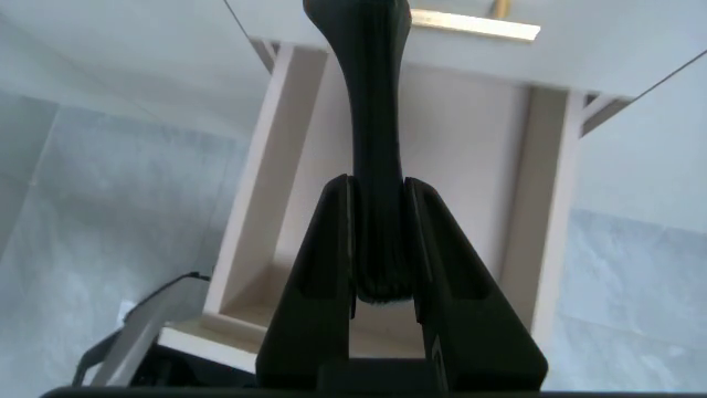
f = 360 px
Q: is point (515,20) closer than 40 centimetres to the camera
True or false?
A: True
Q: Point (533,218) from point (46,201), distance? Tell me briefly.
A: A string stretched from point (533,218) to point (46,201) would measure 124.4 centimetres.
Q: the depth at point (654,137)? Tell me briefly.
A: From the viewpoint of this photo, point (654,137) is 42.3 centimetres away.
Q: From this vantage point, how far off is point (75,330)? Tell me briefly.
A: Point (75,330) sits 97.6 centimetres from the camera.
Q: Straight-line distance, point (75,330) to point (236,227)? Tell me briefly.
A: The direct distance between point (75,330) and point (236,227) works out to 88.4 centimetres.
